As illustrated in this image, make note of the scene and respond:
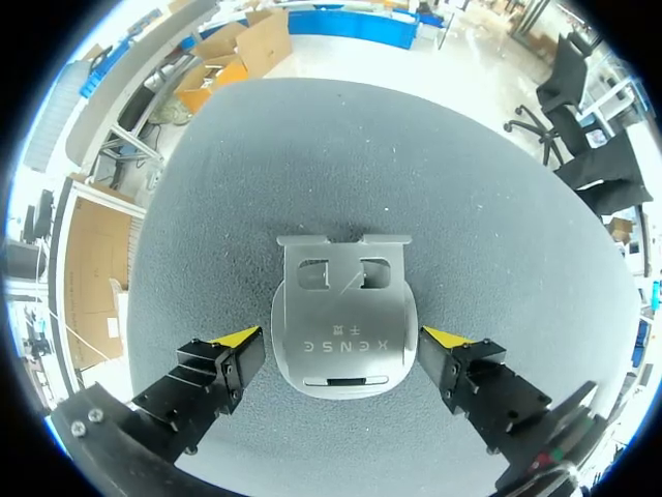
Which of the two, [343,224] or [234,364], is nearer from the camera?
[234,364]

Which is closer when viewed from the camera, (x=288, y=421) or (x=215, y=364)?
(x=215, y=364)

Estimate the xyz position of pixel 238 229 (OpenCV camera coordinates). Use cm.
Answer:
(-6.6, -1.7, 12.9)

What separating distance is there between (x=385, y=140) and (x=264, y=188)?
0.293 ft

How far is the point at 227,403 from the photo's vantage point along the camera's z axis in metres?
0.061

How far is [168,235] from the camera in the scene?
0.129 metres

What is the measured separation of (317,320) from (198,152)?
16.1 cm

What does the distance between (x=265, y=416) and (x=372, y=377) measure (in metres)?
0.087

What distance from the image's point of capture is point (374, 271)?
0.365 feet

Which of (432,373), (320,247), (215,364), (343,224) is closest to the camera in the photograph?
(215,364)

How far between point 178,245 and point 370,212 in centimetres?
13.9

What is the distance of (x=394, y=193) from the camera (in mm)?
131

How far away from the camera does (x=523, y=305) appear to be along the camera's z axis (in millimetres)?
123

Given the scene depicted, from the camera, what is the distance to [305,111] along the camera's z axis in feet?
0.455

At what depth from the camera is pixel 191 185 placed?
133mm

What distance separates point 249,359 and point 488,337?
15.2cm

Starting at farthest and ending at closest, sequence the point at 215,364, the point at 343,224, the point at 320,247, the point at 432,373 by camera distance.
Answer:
the point at 343,224, the point at 320,247, the point at 432,373, the point at 215,364

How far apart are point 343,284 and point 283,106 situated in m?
0.145

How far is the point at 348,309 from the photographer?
0.338 feet

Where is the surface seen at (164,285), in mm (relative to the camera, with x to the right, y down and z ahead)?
(-134, 22, 125)

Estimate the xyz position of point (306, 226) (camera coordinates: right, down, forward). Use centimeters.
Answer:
(-2.0, -1.8, 12.9)

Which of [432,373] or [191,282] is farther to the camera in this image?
[191,282]

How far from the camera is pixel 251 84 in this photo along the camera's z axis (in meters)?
0.144
